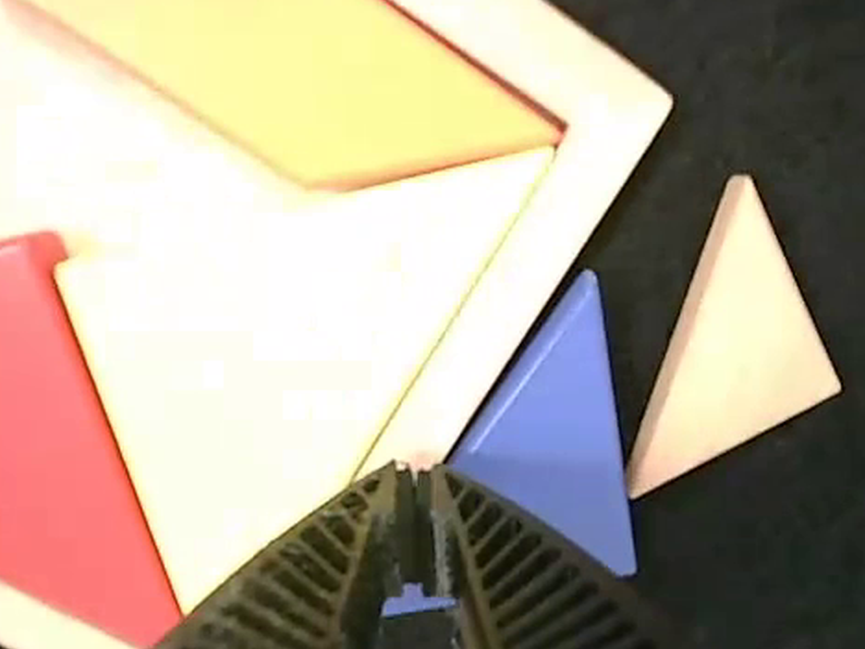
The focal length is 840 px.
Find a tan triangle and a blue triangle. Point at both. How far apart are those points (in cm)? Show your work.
Tan triangle: pixel (745, 363), depth ~ 13.0 cm
Blue triangle: pixel (540, 444), depth ~ 12.8 cm
Difference across the image ~ 3.4 cm
Depth difference = 13.0 - 12.8 = 0.2 cm
Distance = sqrt(difference across the image**2 + depth difference**2) = sqrt(3.4**2 + 0.2**2) = 3.4 cm
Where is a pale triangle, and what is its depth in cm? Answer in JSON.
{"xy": [254, 363], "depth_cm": 12.4}
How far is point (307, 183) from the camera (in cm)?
11.6
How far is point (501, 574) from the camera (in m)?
0.105
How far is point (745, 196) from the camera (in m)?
0.123
